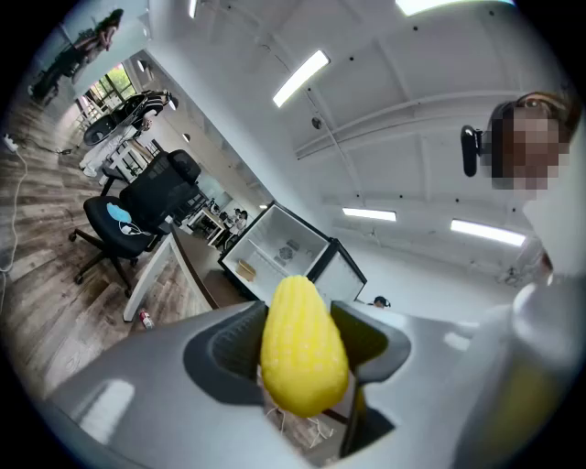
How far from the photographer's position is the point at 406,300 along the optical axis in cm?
257.6

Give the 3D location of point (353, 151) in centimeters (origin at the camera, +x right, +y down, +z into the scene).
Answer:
(118.4, -169.6, 245.9)

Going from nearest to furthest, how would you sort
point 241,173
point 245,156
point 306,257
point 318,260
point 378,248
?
1. point 318,260
2. point 306,257
3. point 245,156
4. point 378,248
5. point 241,173

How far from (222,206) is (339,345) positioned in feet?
18.441

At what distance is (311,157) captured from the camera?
3.290 metres

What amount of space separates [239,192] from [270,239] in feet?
14.660

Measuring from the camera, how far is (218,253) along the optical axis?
93.0 cm

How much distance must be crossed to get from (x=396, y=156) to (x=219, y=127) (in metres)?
3.735

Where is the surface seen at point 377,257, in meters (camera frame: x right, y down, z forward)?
(2.406, 0.699, 3.694)

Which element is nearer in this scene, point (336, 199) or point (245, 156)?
point (245, 156)

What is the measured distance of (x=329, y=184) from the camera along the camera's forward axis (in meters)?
3.680

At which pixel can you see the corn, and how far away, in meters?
(301, 346), 0.075 meters

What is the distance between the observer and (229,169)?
4.284 meters

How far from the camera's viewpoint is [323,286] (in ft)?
2.054

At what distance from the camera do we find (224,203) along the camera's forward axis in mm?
4816

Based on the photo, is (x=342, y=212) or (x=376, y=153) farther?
(x=342, y=212)

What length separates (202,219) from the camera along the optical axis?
12.886 ft

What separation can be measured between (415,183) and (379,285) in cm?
255.8
